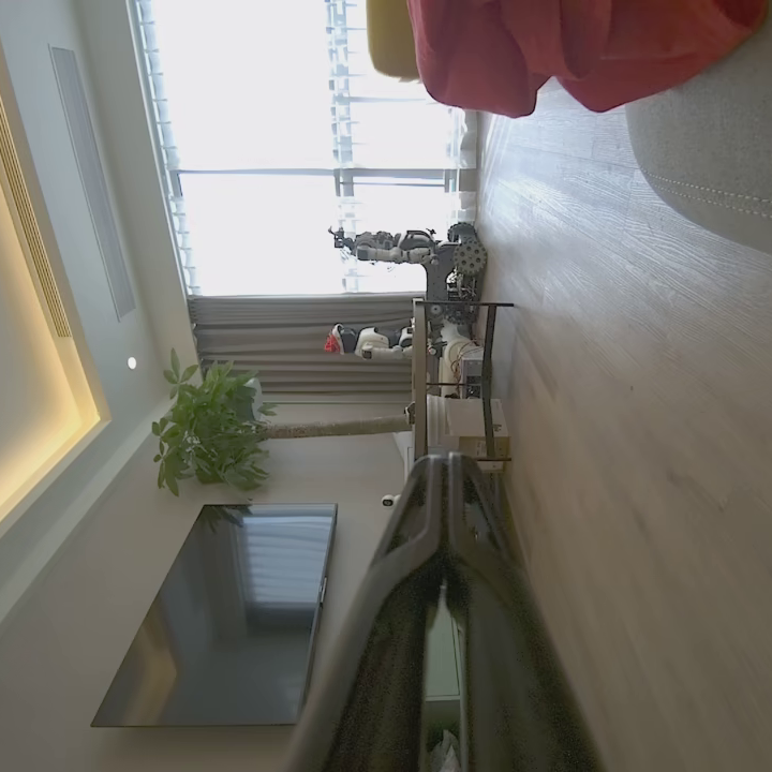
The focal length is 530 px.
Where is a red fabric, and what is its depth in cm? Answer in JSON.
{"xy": [621, 49], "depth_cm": 27.8}
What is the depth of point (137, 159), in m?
3.666
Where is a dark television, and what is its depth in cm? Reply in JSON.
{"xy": [221, 650], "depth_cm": 234.6}
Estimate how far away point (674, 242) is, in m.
1.004
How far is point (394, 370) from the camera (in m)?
4.141
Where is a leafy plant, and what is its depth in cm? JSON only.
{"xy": [211, 432], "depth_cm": 370.7}
